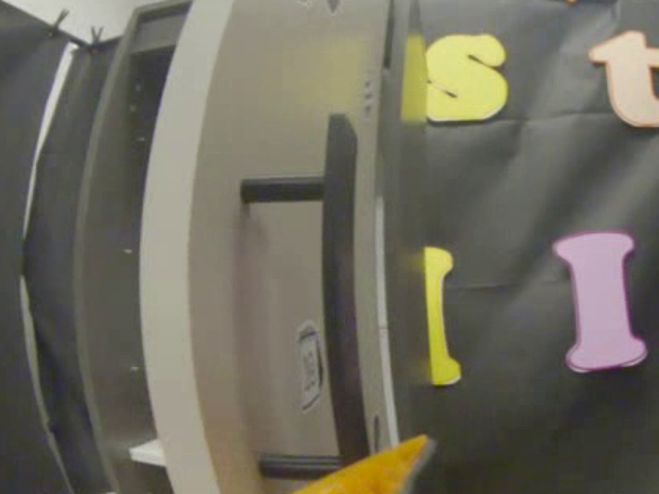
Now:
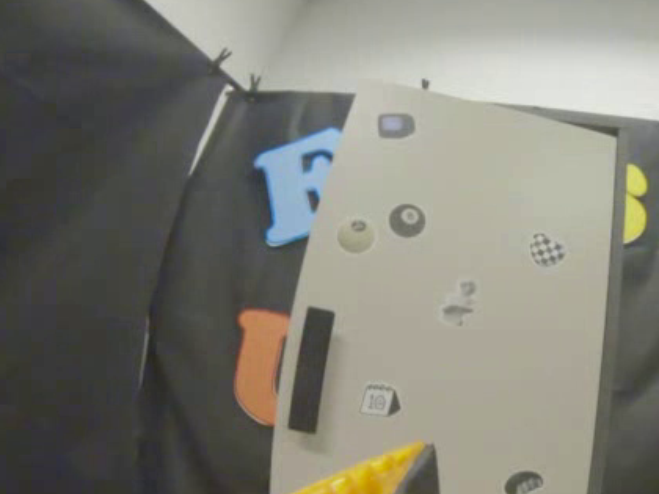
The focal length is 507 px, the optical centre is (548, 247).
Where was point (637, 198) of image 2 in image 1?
[495, 68]
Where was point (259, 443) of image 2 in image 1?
[136, 404]
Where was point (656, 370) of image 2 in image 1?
[536, 258]
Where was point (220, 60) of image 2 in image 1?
[59, 22]
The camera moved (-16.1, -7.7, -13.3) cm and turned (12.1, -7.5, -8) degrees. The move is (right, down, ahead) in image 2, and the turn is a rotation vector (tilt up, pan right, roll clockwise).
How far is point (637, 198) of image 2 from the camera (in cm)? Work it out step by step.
Same point in image 1: (495, 68)
Lens distortion: too large to triangulate
Estimated depth ≈ 123.1 cm
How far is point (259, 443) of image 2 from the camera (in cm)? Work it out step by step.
Same point in image 1: (136, 404)
Lens distortion: too large to triangulate
Estimated depth ≈ 89.8 cm
